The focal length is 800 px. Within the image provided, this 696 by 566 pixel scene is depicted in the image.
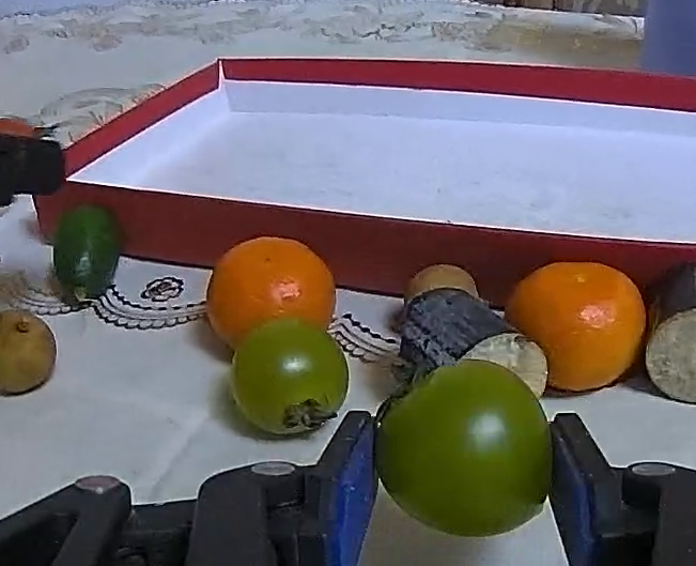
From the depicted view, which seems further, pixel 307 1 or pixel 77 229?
pixel 307 1

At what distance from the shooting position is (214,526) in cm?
8.4

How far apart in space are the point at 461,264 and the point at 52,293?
0.566ft

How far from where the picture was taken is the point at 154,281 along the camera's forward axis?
0.32 meters

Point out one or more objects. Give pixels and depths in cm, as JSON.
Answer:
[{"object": "tray", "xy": [406, 256], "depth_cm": 28.4}, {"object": "small green oval fruit", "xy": [86, 247], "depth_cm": 30.9}, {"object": "green round fruit", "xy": [463, 461], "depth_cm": 12.6}, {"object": "brown longan", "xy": [16, 352], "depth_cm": 25.5}]

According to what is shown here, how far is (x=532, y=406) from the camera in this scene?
13.3 cm

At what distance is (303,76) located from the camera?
1.552 feet

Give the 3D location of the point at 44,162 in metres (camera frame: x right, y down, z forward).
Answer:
(-0.083, -0.031, 0.204)

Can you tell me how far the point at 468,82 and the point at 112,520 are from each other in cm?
38.9

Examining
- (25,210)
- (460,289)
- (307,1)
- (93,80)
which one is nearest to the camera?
(460,289)

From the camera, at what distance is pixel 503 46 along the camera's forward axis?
59.2 cm

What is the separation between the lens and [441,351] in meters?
0.22

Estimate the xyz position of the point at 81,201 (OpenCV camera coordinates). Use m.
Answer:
(-0.117, -0.034, 0.334)

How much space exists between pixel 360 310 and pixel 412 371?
0.219 ft

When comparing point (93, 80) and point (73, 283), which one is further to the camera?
point (93, 80)

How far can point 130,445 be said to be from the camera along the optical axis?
0.782ft

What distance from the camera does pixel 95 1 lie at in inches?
44.86

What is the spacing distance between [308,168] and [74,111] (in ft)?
0.76
